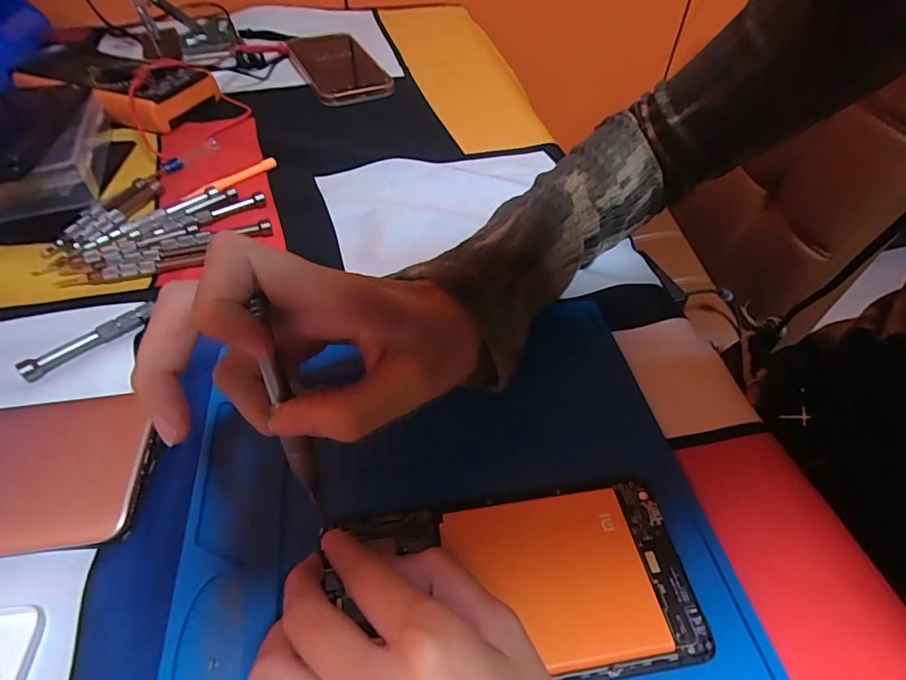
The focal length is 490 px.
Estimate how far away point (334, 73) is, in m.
0.543
